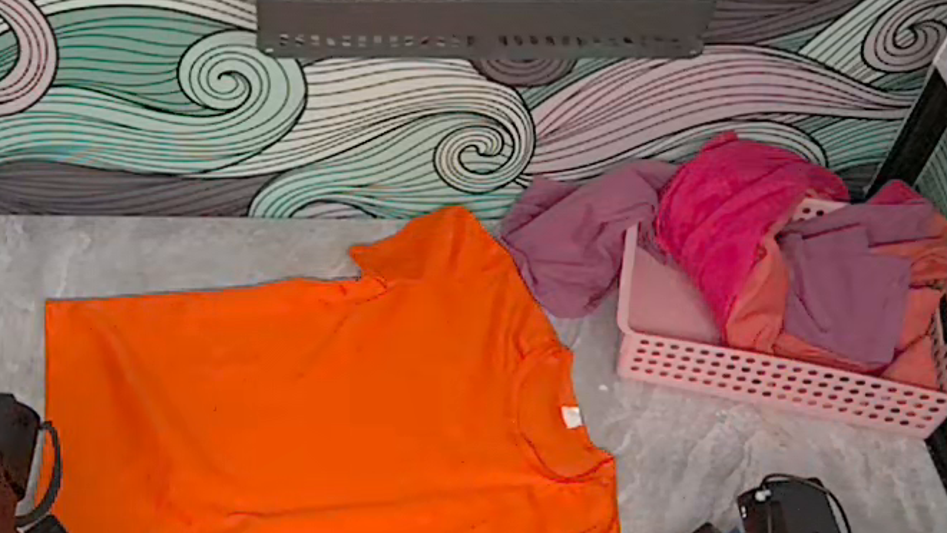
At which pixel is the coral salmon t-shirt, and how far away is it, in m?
(937, 267), 1.087 m
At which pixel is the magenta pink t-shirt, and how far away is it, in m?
(724, 207), 1.089 m
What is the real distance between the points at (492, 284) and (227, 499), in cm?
38.7
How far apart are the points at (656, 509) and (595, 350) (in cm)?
19.8
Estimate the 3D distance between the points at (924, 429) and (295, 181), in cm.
71.0
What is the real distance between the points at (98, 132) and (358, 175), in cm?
30.3
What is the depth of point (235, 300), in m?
1.165
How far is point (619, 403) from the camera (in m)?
1.079
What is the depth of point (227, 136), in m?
1.178
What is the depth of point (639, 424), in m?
1.062
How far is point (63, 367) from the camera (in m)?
1.102
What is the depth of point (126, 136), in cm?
119.4
